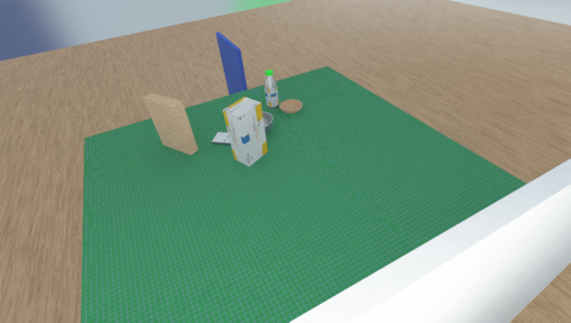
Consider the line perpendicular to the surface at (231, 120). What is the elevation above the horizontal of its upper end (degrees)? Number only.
0

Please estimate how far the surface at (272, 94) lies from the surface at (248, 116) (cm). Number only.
35.2

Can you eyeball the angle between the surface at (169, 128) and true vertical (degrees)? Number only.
0

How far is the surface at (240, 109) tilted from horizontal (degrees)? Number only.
0

